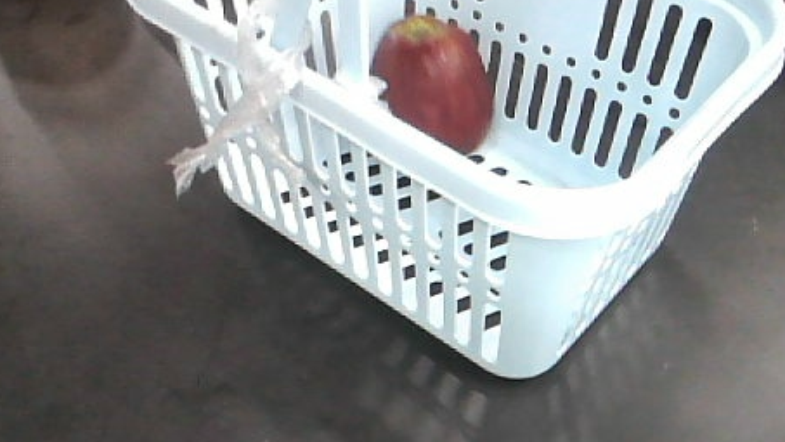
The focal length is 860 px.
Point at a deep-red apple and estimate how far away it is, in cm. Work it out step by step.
Position in the image: (427, 61)
Opposite edges: (380, 45), (490, 107)
Size in pixels = √((490 - 380)² + (107 - 45)²) = 126 px
Real size ≈ 7.0 cm
Depth = focal length · real size / size in pixels = 860 · 7.0 / 126 = 47.8 cm
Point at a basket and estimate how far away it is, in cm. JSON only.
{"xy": [622, 52], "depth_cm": 44.7}
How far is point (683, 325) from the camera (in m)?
0.463
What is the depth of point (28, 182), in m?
0.500
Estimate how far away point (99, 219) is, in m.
0.485
